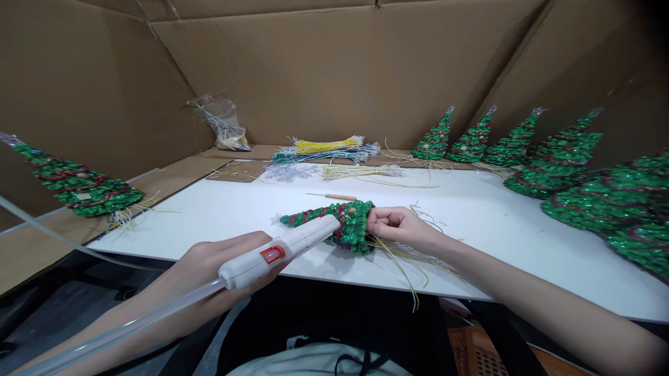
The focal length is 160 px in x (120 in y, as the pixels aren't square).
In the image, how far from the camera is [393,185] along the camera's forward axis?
16.50 inches

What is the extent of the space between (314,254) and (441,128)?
564mm

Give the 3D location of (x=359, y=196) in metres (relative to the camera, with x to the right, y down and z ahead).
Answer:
(0.062, 0.022, 0.373)

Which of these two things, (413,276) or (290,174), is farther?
(290,174)

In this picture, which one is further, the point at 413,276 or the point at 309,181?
the point at 309,181

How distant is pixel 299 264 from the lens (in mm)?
241

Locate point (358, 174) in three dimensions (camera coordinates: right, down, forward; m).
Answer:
(0.072, -0.056, 0.470)

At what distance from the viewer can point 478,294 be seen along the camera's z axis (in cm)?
20.4

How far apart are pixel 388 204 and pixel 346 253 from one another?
0.530 feet

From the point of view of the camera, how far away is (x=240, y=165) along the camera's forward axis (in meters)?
0.522

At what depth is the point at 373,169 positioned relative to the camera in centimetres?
47.4

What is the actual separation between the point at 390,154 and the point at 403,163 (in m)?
0.077

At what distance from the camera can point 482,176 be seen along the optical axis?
0.453 meters

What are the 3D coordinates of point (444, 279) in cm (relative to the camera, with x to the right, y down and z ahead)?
(15.0, 16.1, 21.9)

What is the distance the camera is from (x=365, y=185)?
1.378 ft

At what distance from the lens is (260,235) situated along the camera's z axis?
0.525ft

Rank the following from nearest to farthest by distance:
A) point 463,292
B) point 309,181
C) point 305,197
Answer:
1. point 463,292
2. point 305,197
3. point 309,181

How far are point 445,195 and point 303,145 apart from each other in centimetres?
46.0

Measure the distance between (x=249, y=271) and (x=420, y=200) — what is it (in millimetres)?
361

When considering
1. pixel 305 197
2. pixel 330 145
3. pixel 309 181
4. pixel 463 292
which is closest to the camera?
pixel 463 292

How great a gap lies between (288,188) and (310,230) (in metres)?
0.292

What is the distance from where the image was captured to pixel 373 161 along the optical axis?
533 millimetres

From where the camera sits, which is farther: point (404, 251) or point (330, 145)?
point (330, 145)
